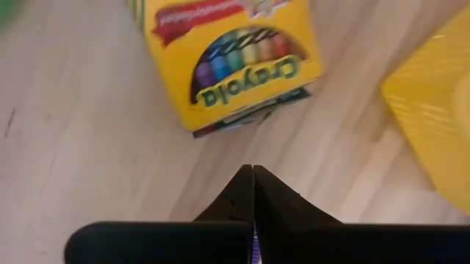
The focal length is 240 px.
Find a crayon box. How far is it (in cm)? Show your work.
Position in the image: (232, 47)
Edges: (158, 69), (313, 36)
Size in pixels = √((313 - 158)² + (69 - 36)²) = 158 px
Real size ≈ 7.1 cm
Depth = focal length × real size / size in pixels = 240 × 7.1 / 158 = 10.8 cm
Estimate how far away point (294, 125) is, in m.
0.150
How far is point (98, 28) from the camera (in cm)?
11.1
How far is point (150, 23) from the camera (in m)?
0.092
